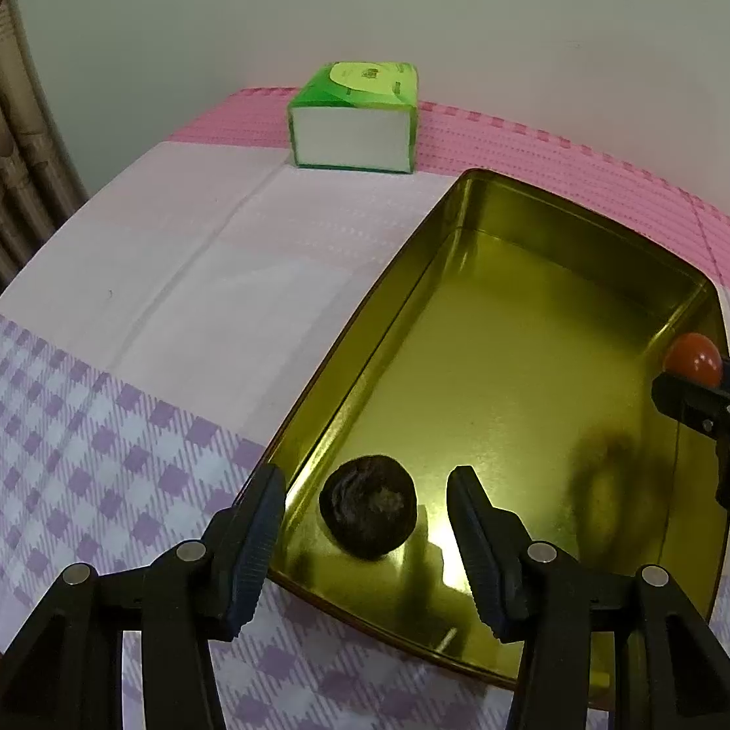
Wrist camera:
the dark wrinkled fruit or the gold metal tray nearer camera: The dark wrinkled fruit
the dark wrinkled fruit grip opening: 3.6 centimeters
